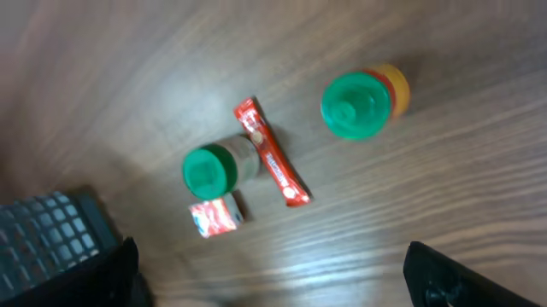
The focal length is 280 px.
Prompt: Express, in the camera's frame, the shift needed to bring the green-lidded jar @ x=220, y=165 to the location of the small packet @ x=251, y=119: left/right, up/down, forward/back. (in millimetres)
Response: right: 30, up: 57, forward: 58

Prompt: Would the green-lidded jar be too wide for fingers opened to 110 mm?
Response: no

